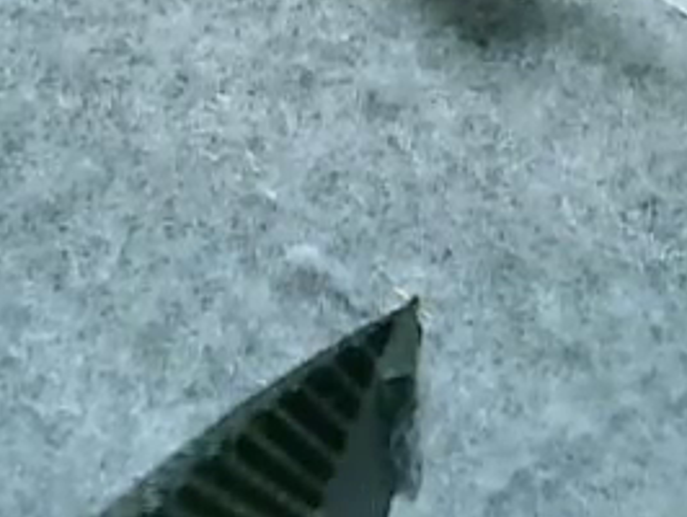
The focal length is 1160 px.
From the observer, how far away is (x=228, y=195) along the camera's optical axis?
0.168 metres

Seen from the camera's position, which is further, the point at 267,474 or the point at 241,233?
the point at 241,233

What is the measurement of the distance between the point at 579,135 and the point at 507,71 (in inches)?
0.55

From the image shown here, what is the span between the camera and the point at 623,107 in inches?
6.15

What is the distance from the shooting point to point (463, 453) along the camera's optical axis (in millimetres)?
153

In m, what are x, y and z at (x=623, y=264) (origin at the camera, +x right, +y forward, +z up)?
(0.037, 0.152, -0.001)

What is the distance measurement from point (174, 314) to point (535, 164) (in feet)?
0.179

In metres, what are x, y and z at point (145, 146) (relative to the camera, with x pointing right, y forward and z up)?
(-0.029, 0.173, 0.017)

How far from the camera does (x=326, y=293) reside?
162 millimetres

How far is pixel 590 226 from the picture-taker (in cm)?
15.4

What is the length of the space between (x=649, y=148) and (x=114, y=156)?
77 mm

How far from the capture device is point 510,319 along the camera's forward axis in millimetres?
155

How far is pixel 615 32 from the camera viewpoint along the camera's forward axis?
15.8cm

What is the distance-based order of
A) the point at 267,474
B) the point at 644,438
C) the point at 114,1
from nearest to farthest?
the point at 267,474 < the point at 644,438 < the point at 114,1

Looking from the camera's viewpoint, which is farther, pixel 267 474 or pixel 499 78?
pixel 499 78

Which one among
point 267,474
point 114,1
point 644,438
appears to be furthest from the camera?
point 114,1

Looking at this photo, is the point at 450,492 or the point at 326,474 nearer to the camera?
the point at 326,474

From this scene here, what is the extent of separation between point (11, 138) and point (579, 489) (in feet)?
0.318

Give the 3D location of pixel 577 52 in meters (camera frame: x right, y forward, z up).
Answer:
(0.033, 0.159, 0.029)

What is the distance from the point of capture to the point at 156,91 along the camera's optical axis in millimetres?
174

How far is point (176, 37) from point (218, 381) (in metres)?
0.052

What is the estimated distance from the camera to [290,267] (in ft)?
0.537

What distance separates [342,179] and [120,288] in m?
0.035
